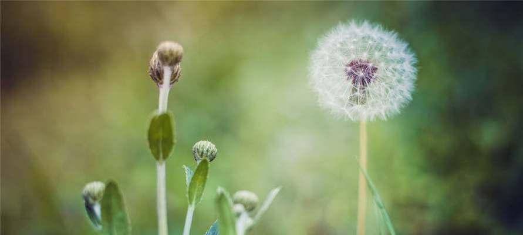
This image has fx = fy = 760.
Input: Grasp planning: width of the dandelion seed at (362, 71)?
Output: I'd say 4.7 centimetres.
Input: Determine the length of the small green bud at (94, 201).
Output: Around 1.7 centimetres, longest side.
